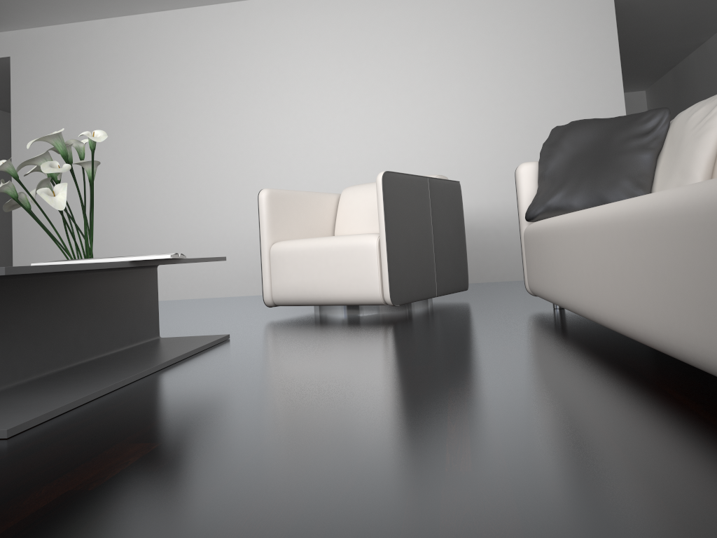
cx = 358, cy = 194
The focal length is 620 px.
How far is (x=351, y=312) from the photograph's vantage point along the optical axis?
3.00m

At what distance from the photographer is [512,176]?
4812 mm

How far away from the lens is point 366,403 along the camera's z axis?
4.01ft

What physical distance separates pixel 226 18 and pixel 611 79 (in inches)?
126

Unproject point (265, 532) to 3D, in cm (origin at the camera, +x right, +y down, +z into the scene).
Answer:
(-10, 37, 68)

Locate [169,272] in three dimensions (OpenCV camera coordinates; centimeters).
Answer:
(-159, 65, 518)

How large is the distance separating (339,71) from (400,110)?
602 millimetres

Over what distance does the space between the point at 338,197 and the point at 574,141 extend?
4.89 feet

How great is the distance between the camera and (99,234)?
209 inches

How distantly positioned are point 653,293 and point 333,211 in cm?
255

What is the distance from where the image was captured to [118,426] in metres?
1.17

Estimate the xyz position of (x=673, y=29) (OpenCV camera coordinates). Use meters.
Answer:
(3.08, -1.62, 6.02)

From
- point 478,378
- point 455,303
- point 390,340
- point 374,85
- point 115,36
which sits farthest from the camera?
point 115,36

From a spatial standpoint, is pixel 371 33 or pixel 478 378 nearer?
pixel 478 378

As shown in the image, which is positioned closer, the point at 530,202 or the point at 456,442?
the point at 456,442

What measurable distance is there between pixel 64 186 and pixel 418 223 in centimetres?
158

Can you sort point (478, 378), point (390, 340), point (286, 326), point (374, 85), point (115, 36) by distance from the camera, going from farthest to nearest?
point (115, 36) > point (374, 85) > point (286, 326) > point (390, 340) > point (478, 378)

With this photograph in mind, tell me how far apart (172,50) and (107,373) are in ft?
13.6

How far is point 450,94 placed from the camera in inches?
195

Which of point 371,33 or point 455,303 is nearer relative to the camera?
point 455,303

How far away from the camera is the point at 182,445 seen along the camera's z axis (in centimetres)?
102

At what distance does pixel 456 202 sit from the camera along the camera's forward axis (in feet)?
11.1

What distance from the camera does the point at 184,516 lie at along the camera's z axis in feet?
2.41
